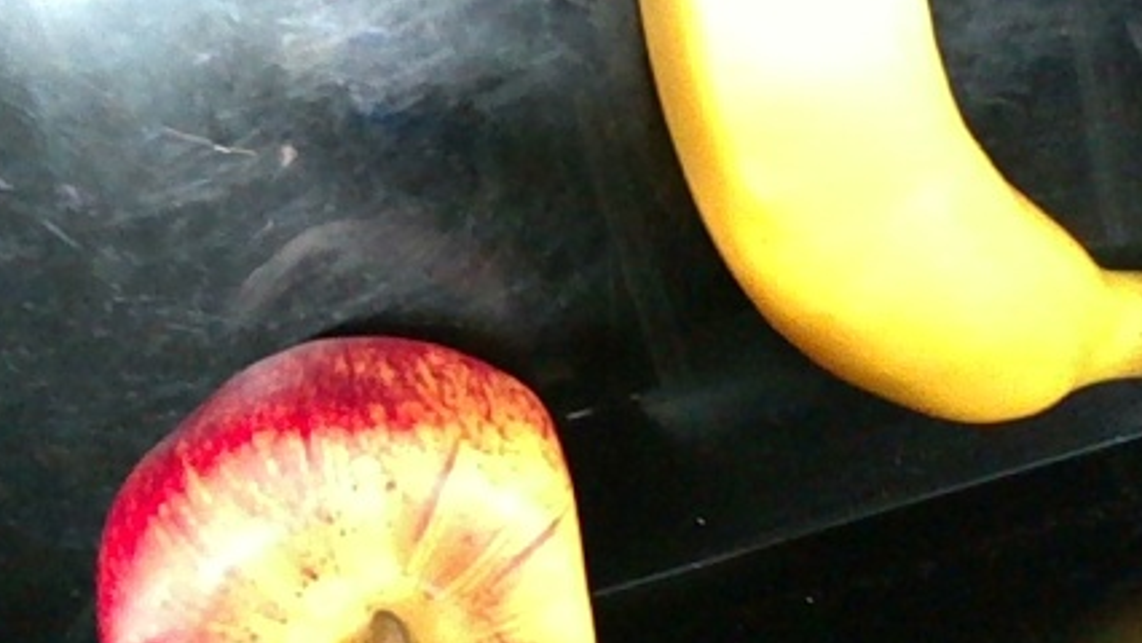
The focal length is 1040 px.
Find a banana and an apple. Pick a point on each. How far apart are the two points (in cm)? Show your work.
Banana: at (859, 215), depth: about 14.5 cm
Apple: at (341, 604), depth: about 12.3 cm
Difference across the image: about 8.5 cm
Depth difference = 14.5 - 12.3 = 2.2 cm
Distance = sqrt(difference across the image^2 + depth difference^2) = sqrt(8.5^2 + 2.2^2) = 8.8 cm
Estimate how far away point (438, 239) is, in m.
0.18
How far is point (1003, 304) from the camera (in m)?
0.15
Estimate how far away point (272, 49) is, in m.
0.17
